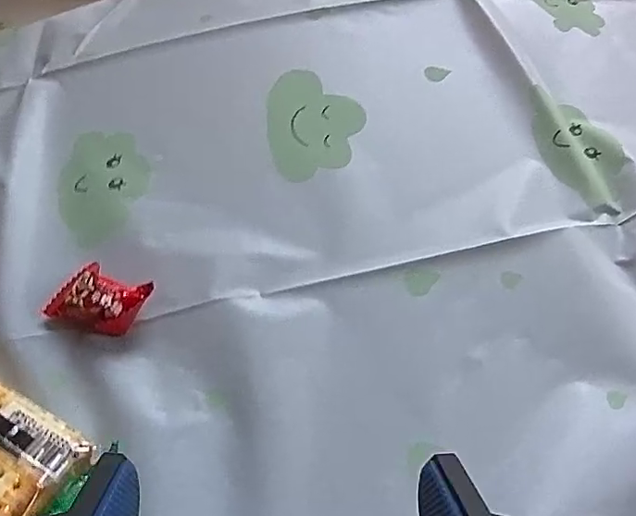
Q: depth of pixel [355, 477]
(Unit: centimetres) Roughly is fine.
A: Maybe 17 centimeters.
Q: Pixel [571, 179] is how far from the camera (centimetres)? Roughly is fine.
A: Depth: 23 centimeters.
Q: Which object has the greater depth, pixel [182, 448] or pixel [603, 212]?
A: Pixel [603, 212] is further.
Q: is pixel [558, 313] more distant from the lens than pixel [299, 495]
Yes or no?
A: yes
Q: Depth estimate for pixel [497, 129], please. (Unit: centimetres) Roughly is fine.
A: Estimated at 24 centimeters.
Q: If I drew a straight line from pixel [603, 212] to pixel [182, 448], how long would it be (centimetres)? Roughly is fine.
A: Roughly 19 centimeters in a straight line.
